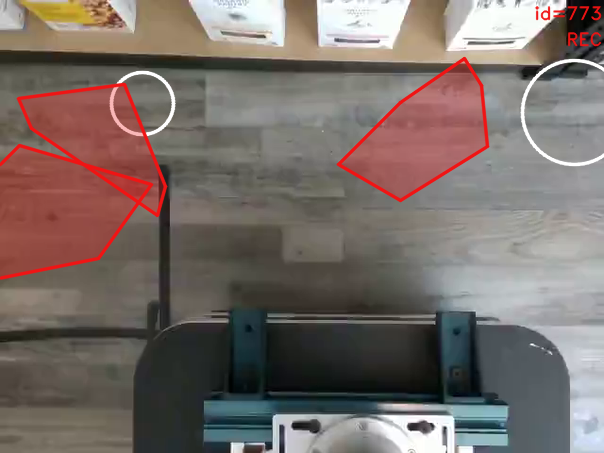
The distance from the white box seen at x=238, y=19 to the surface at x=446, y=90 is 0.397 m.
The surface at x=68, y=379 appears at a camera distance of 0.984 m.
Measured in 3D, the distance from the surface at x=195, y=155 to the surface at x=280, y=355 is 0.491 m.
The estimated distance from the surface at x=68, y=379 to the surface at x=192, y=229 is 0.333 m.
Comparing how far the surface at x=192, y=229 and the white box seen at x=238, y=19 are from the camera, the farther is the surface at x=192, y=229.
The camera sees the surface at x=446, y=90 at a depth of 1.002 m.
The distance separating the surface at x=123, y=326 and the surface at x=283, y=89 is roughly 0.497 m.
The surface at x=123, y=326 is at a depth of 0.988 m.
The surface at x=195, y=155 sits 0.994 m from the camera.
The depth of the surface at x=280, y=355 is 0.620 m.
